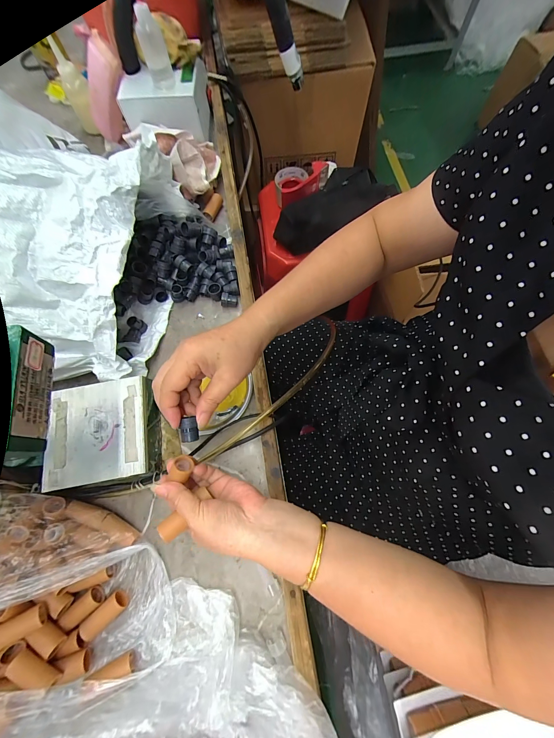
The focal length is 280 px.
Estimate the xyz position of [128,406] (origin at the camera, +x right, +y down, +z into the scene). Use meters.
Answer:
(-0.187, 0.047, 0.357)

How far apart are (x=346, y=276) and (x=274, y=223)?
474mm

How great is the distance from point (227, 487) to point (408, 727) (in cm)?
29.6

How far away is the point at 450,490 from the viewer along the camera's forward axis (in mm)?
280

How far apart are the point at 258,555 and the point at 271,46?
0.922 metres

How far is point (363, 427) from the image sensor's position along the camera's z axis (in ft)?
1.223

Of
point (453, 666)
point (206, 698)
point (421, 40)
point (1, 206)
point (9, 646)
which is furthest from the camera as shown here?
point (421, 40)

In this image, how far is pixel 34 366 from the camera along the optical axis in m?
0.216

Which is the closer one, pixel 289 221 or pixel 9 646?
pixel 9 646

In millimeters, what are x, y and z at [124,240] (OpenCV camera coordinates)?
(-187, -158, 349)

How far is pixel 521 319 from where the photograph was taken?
0.563 ft

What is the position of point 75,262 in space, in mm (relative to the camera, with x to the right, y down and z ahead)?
(-241, -127, 340)

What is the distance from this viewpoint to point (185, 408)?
29.0 centimetres

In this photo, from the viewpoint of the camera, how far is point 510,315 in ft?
0.569

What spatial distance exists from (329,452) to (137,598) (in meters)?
0.309

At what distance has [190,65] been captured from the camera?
0.504 m

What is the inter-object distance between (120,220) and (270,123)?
0.628m

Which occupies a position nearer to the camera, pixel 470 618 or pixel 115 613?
pixel 470 618

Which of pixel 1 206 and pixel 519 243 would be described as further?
pixel 1 206

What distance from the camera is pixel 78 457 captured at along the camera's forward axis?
1.114 ft

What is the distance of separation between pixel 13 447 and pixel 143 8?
24.33 inches

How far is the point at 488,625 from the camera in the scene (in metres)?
0.218

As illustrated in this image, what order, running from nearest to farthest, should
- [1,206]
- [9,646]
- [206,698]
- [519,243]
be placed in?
1. [519,243]
2. [206,698]
3. [9,646]
4. [1,206]
